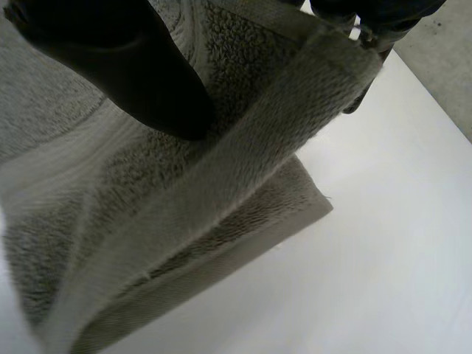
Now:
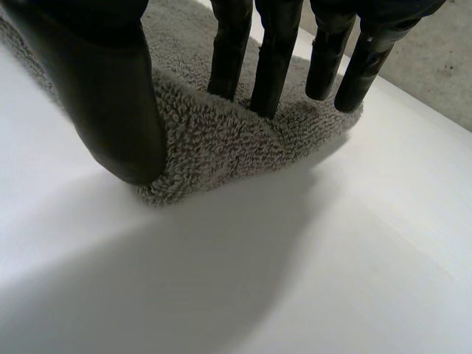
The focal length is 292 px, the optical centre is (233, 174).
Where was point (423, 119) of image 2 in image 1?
[384, 78]
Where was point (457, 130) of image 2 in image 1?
[419, 95]
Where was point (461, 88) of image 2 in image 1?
[441, 51]
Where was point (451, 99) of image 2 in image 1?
[429, 60]
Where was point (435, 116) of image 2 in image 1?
[403, 77]
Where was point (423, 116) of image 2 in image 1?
[387, 74]
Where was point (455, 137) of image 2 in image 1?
[409, 102]
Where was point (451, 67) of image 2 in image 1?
[439, 24]
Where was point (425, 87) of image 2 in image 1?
[408, 42]
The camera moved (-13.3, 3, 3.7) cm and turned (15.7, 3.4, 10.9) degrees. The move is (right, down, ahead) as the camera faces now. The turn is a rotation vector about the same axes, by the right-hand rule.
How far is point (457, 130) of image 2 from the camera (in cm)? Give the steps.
In image 1: (419, 95)
Lens distortion: small
Without the rotation = (419, 95) rotated by (-15.7, -3.4, -10.9) degrees = (378, 148)
Shift in x = 378 - 457 = -79 px
Pixels from centre = 378 - 233 = 145 px
Depth = (focal length * move right - pixels from centre * move ahead) / shift = (292 * (-13.3) - 145 * 3.7) / (-79) = (-3883.6 - 536.5) / (-79) = -4420.1 / (-79) = 56.0 cm
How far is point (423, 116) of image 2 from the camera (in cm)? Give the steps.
In image 1: (387, 74)
Lens distortion: small
Without the rotation = (387, 74) rotated by (-15.7, -3.4, -10.9) degrees = (344, 136)
Shift in x = 344 - 423 = -79 px
Pixels from centre = 344 - 233 = 111 px
Depth = (focal length * move right - pixels from centre * move ahead) / shift = (292 * (-13.3) - 111 * 3.7) / (-79) = (-3883.6 - 410.7) / (-79) = -4294.3 / (-79) = 54.4 cm
